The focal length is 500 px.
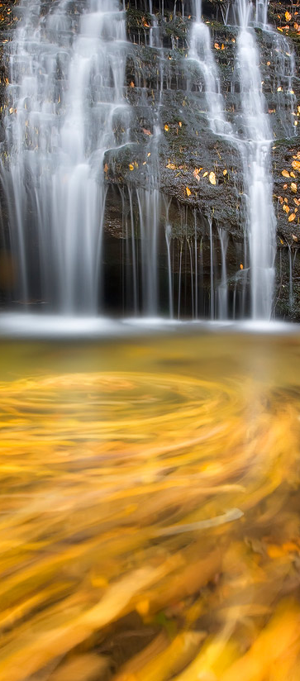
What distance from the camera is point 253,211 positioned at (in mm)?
6061

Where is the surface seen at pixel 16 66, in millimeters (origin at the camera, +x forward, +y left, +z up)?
(6390, 1678, 3422)

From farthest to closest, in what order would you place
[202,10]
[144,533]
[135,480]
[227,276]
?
1. [202,10]
2. [227,276]
3. [135,480]
4. [144,533]

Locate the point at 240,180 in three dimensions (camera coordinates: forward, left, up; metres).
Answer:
(6.09, -1.08, 1.91)

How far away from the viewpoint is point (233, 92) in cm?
661

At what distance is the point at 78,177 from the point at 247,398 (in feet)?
14.2

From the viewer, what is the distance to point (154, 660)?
0.97 meters

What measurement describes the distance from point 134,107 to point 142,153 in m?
0.69

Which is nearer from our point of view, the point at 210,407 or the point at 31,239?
the point at 210,407

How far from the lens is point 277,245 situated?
6.06 m

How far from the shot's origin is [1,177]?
6.18m

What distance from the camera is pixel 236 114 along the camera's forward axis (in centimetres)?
650

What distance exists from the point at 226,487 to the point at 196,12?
7510mm

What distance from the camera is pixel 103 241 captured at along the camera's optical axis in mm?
6144

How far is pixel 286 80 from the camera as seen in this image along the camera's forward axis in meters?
6.70

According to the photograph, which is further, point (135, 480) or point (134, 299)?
point (134, 299)

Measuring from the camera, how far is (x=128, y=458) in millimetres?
1871

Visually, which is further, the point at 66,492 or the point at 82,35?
the point at 82,35

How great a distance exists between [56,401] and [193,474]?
1.06 m

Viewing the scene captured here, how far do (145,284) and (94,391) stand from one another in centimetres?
358

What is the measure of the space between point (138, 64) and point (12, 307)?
11.4ft

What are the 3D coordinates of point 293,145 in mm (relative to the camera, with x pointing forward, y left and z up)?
(6302, -1773, 2394)

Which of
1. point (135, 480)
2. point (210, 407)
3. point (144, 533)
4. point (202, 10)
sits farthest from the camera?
point (202, 10)
